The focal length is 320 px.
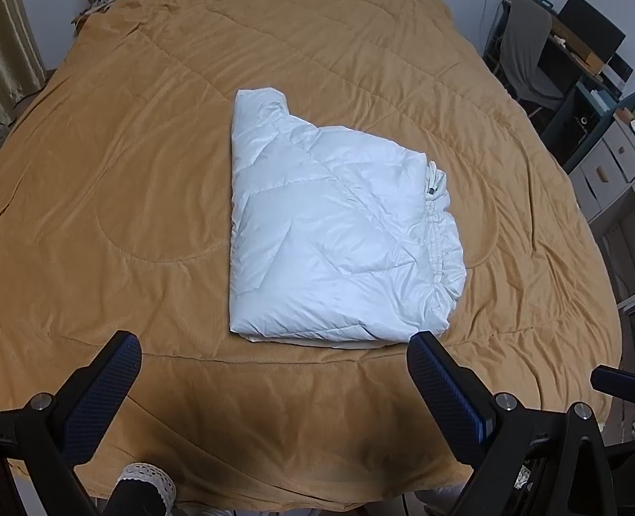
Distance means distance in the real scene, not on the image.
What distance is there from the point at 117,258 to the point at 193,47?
61.6cm

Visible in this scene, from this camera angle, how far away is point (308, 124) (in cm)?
50.7

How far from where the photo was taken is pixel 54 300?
332 mm

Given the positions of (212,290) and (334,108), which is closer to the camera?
(212,290)

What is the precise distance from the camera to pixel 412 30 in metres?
0.96

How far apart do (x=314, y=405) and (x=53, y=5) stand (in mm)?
2082

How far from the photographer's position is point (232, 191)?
1.519 feet

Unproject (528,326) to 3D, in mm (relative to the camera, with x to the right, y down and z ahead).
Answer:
(457, 153, 564)

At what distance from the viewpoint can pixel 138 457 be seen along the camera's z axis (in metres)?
0.28

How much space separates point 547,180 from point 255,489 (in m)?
1.03

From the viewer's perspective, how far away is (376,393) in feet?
1.40

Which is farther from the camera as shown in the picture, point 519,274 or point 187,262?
point 519,274

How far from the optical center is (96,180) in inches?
17.97

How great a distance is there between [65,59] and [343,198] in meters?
0.90

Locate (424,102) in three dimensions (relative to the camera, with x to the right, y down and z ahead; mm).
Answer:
(303, -410, 757)

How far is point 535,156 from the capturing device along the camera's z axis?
2.611 feet

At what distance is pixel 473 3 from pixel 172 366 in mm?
2425

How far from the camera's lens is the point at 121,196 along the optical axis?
0.46 m

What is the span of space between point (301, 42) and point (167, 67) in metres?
0.39

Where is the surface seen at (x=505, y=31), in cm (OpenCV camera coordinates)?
(122.1, -132.8, 132.0)

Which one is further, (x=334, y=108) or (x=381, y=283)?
(x=334, y=108)
